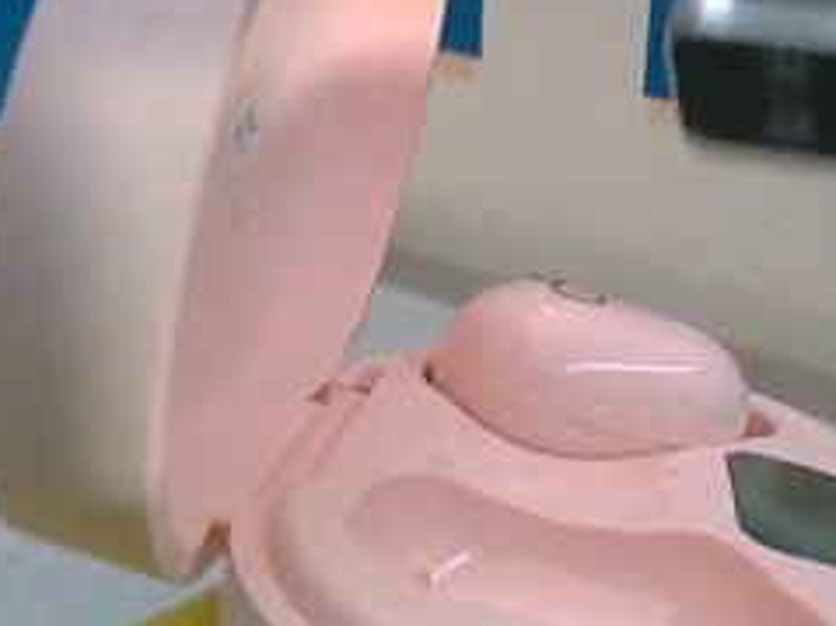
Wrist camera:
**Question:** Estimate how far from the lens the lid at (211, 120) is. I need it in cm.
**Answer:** Around 5.8 centimeters.

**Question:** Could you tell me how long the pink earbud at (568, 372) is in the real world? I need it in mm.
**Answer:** It's about 19 millimeters long.

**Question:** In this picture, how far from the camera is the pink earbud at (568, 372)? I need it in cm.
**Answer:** Maybe 8.1 centimeters.

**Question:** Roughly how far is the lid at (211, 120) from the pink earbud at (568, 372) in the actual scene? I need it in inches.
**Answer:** It comes to 1.2 inches.

